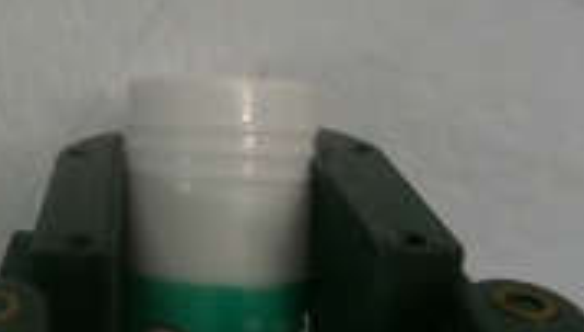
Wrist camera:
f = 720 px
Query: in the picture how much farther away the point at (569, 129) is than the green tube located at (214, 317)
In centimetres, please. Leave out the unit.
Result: 4.4
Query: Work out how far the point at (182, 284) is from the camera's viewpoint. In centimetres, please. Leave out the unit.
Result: 8.5
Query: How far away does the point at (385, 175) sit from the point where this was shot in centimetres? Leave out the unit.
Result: 9.1
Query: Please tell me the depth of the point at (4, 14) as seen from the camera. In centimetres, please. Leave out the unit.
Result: 11.7
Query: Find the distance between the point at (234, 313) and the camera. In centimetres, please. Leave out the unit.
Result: 8.5
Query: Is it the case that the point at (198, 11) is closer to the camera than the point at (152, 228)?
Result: no
